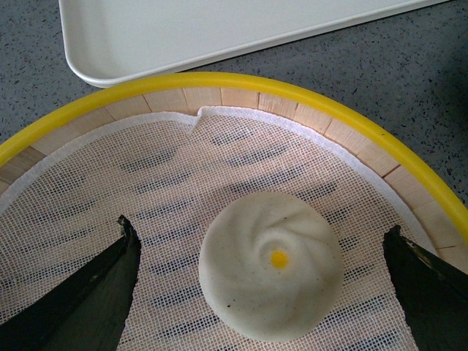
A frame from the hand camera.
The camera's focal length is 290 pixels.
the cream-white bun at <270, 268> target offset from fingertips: Right by 0.4 centimetres / down by 0.6 centimetres / back by 0.7 centimetres
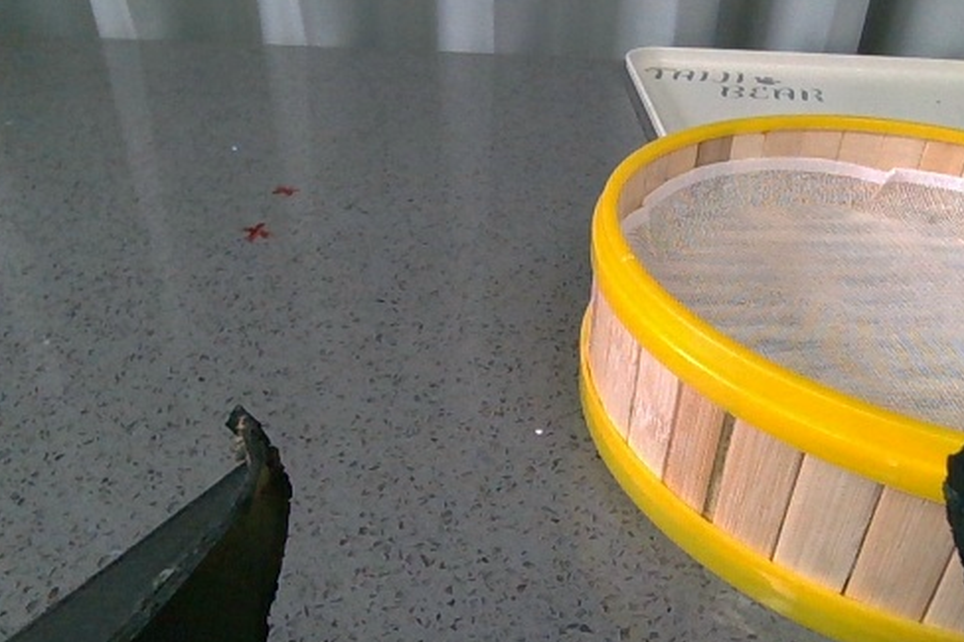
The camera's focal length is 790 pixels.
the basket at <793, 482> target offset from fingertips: Right by 5.0 centimetres / down by 5.7 centimetres / forward by 6.2 centimetres
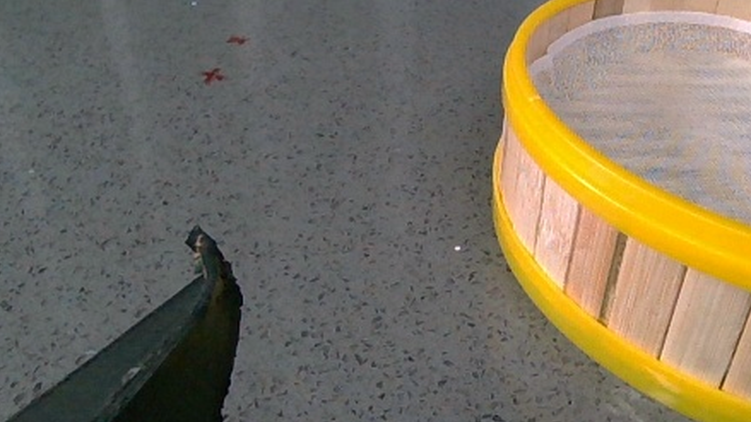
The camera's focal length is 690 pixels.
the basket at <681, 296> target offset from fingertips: Right by 5.1 centimetres / down by 5.7 centimetres / forward by 6.1 centimetres
